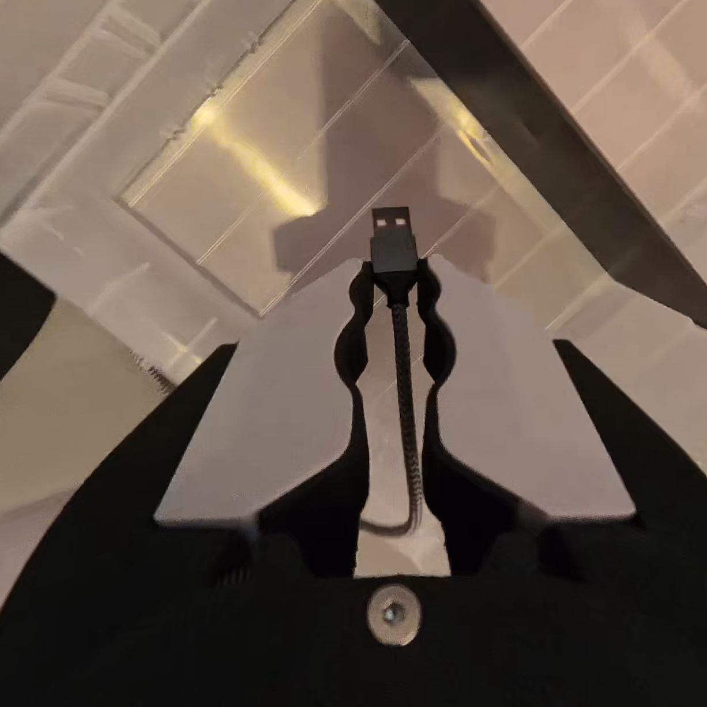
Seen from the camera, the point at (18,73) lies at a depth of 0.106 m.
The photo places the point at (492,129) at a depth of 0.177 m.
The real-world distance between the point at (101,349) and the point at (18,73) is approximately 0.137 m.
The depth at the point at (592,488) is 0.067 m.
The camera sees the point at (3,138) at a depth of 0.120 m.
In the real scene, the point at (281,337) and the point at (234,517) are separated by 0.040 m, point to point.
